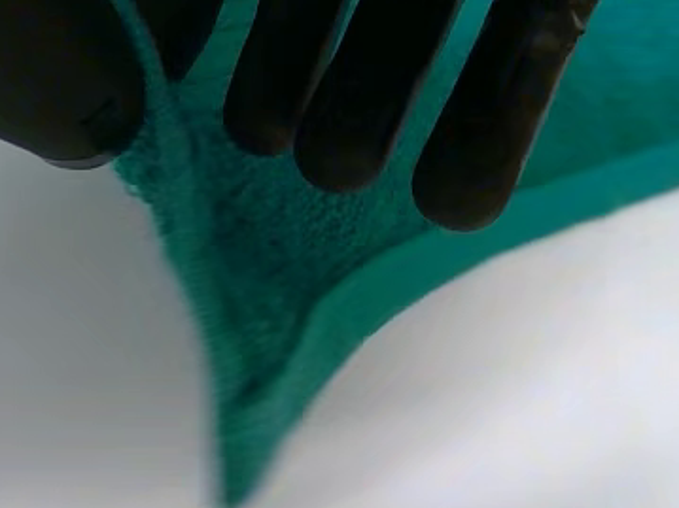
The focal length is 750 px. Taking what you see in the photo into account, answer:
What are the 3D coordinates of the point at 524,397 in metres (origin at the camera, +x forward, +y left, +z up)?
(0.255, -0.059, -0.046)

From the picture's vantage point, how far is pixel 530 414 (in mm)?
255

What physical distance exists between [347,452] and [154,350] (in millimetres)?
66

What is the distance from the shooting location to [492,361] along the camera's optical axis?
9.90 inches

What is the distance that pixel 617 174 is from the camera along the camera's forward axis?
0.28 m

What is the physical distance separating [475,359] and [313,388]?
0.06 m

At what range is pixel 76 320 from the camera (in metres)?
0.20

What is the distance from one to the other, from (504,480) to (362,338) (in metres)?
0.07

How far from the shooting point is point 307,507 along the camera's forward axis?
0.22 m

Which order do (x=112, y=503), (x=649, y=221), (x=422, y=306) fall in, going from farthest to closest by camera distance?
(x=649, y=221), (x=422, y=306), (x=112, y=503)

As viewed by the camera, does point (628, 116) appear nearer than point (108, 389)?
No

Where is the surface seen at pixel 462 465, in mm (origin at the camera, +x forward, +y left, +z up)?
(243, -37, -66)

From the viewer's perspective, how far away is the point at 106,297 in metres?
0.20

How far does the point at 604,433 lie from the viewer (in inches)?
10.49

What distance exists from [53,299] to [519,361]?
0.490 ft

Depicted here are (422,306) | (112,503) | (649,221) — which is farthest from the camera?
(649,221)

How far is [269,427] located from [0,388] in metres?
0.08

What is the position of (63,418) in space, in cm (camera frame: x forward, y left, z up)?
(19.8, 7.5, -4.5)

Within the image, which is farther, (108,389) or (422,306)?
(422,306)

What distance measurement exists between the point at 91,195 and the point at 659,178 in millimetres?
206

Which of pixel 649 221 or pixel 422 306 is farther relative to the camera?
pixel 649 221

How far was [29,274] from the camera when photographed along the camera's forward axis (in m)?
0.20

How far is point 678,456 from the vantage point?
0.911ft
